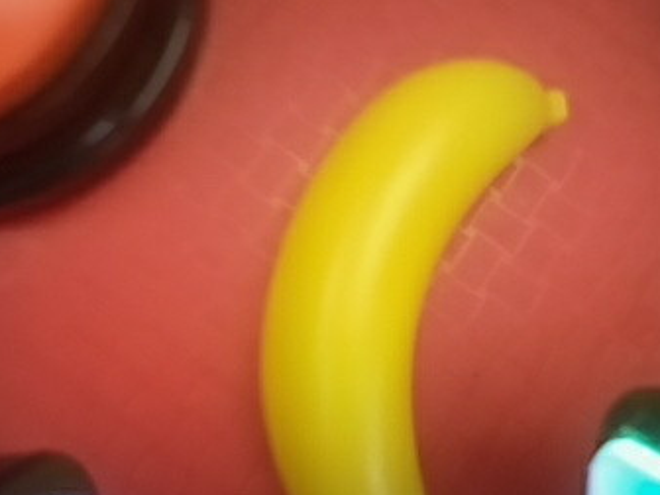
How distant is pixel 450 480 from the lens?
0.115m

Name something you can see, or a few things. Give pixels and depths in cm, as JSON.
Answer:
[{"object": "small curved yellow banana", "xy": [362, 330], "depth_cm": 9.8}]

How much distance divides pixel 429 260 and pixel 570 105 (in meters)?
0.048

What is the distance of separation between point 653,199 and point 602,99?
0.072 feet

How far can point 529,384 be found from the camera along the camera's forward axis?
117 millimetres

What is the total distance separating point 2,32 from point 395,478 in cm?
8.9

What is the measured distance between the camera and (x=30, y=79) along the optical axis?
9.7 centimetres

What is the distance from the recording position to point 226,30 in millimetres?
125

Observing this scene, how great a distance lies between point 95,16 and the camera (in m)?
0.100

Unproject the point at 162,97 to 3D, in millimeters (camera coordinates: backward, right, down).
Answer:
(-119, -31, -27)

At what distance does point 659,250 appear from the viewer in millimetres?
120

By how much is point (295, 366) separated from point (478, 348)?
3.8cm

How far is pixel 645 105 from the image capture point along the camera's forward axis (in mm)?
124

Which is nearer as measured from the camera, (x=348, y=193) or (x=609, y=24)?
(x=348, y=193)

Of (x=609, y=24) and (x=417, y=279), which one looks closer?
(x=417, y=279)

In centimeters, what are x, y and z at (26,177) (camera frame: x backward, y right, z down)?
(-11.3, -5.2, -1.2)

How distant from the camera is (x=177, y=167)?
122 millimetres
